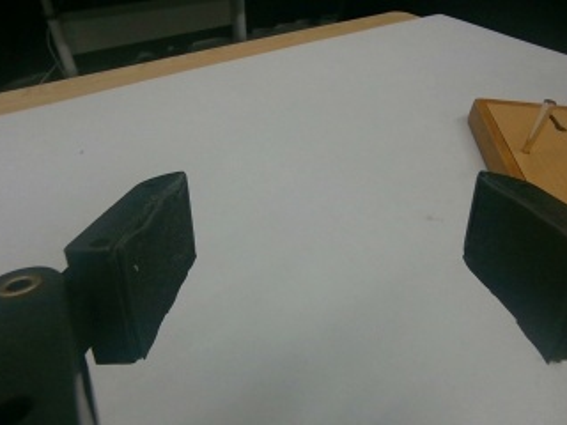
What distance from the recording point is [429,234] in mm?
238

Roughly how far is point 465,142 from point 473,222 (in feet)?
0.836

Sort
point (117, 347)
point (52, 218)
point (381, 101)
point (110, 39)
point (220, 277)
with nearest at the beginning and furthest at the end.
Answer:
point (117, 347) < point (220, 277) < point (52, 218) < point (381, 101) < point (110, 39)

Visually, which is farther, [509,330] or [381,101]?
[381,101]

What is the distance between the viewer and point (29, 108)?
350mm

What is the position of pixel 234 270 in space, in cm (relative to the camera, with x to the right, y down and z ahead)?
(-2.7, 3.2, 21.6)

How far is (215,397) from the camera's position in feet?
0.539

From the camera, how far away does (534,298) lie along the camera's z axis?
0.259 ft

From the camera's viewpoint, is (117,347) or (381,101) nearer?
(117,347)

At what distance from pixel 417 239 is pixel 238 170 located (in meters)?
0.136

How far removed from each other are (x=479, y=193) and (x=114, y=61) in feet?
5.860

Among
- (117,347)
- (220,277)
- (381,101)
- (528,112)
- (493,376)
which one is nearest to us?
(117,347)

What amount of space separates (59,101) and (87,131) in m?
0.068

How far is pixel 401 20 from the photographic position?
2.016ft

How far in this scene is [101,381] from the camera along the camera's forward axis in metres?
0.170

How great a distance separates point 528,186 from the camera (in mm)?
90

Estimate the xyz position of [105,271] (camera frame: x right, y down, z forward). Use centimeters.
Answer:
(-3.2, 1.1, 7.0)

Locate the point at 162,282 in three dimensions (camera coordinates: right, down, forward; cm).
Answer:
(-2.7, 1.6, 8.7)

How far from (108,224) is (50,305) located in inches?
0.76

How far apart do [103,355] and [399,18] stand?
68.5cm

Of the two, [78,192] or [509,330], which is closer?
[509,330]

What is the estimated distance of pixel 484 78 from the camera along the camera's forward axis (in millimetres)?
428

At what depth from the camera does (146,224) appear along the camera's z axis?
0.262 feet
